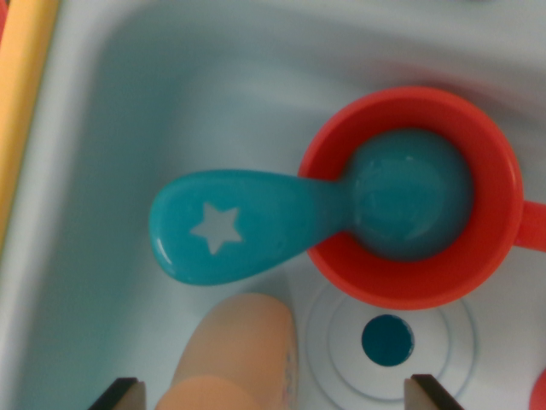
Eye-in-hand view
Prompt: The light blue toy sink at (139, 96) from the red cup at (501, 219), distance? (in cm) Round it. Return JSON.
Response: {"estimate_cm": 11}

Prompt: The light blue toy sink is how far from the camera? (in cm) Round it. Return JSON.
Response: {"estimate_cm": 15}

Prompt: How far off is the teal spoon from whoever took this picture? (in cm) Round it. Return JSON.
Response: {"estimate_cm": 15}

